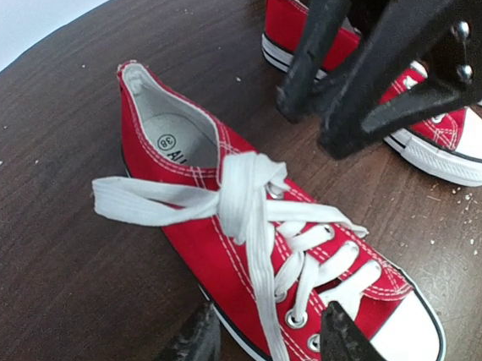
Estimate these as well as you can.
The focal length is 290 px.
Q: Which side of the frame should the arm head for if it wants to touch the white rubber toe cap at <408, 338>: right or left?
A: right
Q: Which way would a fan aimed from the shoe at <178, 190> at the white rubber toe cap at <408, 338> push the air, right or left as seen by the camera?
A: right
